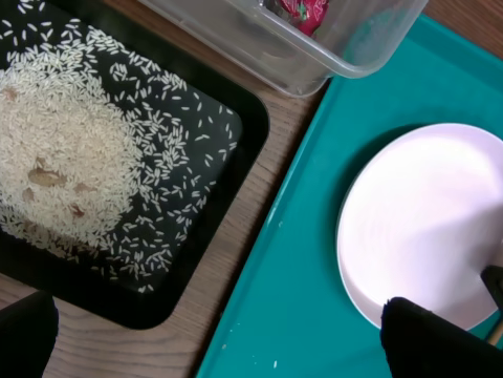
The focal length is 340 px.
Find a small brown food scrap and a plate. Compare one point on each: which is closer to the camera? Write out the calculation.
Small brown food scrap: at (44, 177), depth ≈ 25.2 cm
Plate: at (437, 221), depth ≈ 30.0 cm
Comparison: 25.2 < 30.0
Answer: small brown food scrap
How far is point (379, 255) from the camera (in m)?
0.296
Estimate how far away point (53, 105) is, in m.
0.247
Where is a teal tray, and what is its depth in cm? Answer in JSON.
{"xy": [293, 332], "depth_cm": 29.9}
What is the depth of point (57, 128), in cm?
24.9
